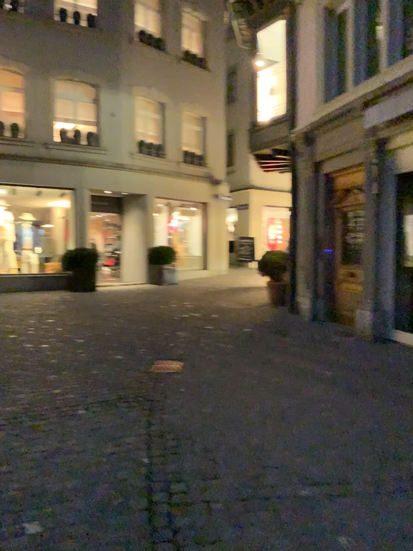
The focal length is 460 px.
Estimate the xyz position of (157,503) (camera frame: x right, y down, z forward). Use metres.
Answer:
(-0.25, 1.20, 2.34)

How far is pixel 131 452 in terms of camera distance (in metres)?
2.90

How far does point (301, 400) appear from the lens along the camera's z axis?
381 centimetres

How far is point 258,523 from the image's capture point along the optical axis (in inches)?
85.4

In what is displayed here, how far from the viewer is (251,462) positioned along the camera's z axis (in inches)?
109

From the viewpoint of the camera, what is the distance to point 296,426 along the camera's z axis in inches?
130

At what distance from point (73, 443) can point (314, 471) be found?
1536 mm

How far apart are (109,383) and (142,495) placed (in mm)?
1952

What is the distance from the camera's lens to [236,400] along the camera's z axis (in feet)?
12.6

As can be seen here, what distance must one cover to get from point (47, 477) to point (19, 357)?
106 inches

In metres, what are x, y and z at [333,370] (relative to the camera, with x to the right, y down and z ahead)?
(1.28, 1.01, 4.59)

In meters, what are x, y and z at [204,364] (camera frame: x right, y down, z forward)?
(-0.01, 1.03, 4.98)

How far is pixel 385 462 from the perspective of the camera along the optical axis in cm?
271

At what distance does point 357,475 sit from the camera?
101 inches

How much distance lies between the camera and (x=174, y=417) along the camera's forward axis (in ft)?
11.4
